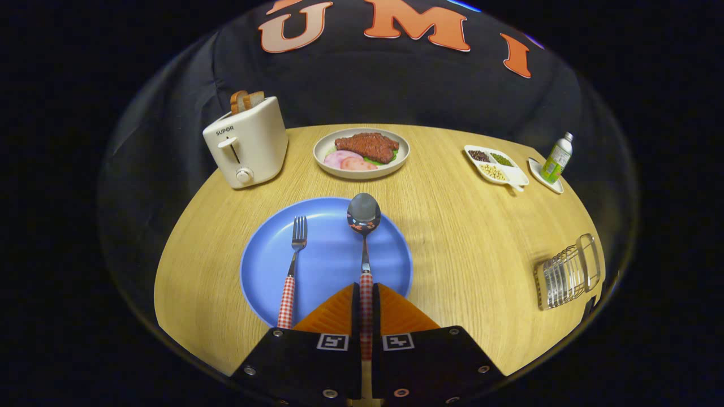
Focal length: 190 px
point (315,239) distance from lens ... 0.231 m.
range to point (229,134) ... 0.217 m.
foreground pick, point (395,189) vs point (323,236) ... Point (323,236).
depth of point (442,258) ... 0.222 m.
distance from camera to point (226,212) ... 0.275 m.
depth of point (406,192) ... 0.308 m.
